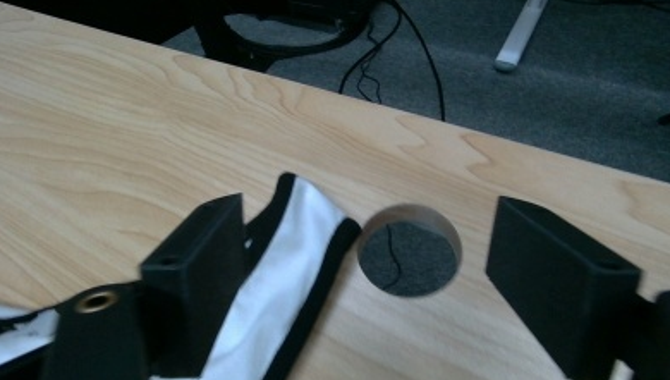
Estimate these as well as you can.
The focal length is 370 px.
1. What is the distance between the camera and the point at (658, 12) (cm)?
131.7
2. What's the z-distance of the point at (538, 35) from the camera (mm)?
1339
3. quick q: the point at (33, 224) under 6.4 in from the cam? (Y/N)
N.
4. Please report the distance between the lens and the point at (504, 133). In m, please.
1.105
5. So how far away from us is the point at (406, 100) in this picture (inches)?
49.0
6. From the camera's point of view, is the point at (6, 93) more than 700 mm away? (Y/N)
N.
